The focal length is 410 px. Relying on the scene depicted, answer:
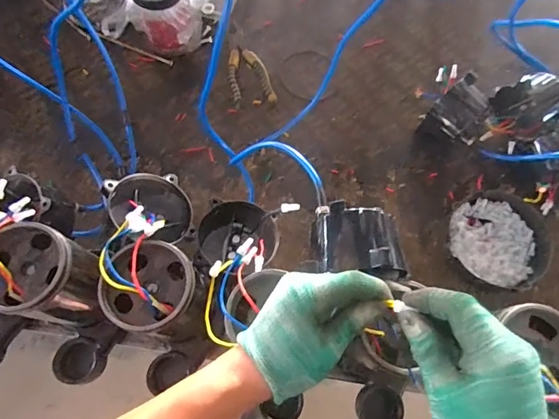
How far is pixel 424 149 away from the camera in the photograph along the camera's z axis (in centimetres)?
65.6

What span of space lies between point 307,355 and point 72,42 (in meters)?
0.67

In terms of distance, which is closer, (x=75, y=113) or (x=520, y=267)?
(x=520, y=267)

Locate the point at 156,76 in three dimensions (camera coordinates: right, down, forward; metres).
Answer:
(-0.206, -0.225, 0.700)

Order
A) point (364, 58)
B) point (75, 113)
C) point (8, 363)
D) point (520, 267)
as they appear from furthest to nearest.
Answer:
point (8, 363)
point (364, 58)
point (75, 113)
point (520, 267)

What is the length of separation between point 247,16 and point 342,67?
194 mm

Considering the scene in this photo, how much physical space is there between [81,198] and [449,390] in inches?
23.60

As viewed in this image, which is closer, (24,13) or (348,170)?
(348,170)

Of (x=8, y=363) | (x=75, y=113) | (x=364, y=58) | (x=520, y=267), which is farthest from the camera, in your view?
(x=8, y=363)

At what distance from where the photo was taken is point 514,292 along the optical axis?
22.17 inches

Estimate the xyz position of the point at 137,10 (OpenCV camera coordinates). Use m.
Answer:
(-0.221, -0.309, 0.646)

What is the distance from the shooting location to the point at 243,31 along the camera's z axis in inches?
28.49

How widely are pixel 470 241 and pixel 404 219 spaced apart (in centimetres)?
9.8

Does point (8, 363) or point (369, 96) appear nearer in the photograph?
point (369, 96)

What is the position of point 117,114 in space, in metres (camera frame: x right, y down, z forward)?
(-0.254, -0.151, 0.657)

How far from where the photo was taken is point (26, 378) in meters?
1.47

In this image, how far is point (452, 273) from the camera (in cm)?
58.2

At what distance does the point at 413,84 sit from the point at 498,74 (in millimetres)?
152

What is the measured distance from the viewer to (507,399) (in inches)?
9.94

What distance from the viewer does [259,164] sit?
2.164 feet

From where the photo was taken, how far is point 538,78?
0.59m

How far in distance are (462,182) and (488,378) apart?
440 mm

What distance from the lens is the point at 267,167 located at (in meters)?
0.66
